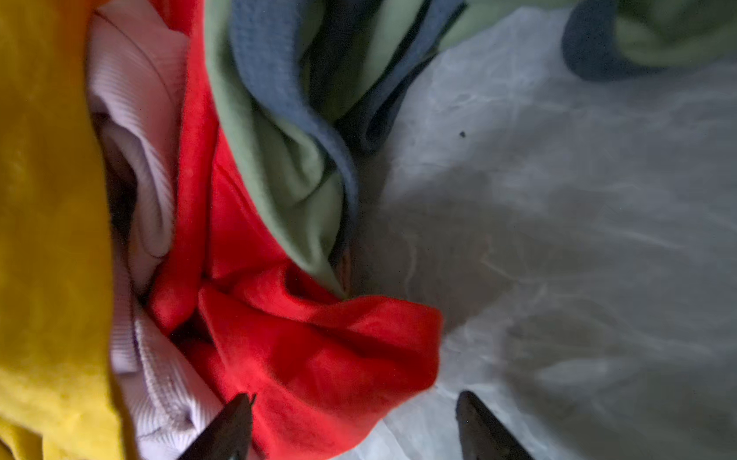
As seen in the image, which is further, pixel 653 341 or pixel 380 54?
pixel 380 54

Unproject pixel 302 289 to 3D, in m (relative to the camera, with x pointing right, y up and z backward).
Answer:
(-0.024, -0.020, -0.104)

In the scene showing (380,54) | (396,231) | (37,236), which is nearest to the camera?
(37,236)

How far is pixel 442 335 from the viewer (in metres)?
0.121

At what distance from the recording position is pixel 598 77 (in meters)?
0.086

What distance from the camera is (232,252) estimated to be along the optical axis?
10.9 cm

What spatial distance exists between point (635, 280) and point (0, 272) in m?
0.163

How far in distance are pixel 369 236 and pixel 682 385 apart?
0.114 m

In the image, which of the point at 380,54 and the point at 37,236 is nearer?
the point at 37,236

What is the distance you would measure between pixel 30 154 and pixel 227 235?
5.3cm

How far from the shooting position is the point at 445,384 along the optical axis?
0.119 m

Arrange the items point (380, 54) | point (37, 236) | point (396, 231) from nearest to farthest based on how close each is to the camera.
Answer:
point (37, 236)
point (380, 54)
point (396, 231)

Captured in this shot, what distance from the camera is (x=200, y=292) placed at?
115mm

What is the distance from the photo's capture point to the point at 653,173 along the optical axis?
0.269 feet

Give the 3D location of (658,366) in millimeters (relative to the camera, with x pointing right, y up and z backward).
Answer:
(74, -33, -79)

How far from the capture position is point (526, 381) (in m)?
0.099

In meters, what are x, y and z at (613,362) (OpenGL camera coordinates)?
(0.067, -0.035, -0.085)

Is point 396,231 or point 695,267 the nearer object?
point 695,267

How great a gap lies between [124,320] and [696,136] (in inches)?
7.15

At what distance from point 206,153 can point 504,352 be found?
0.393ft

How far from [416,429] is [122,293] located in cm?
13.0

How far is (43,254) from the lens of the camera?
0.074 meters

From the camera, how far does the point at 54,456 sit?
135 mm
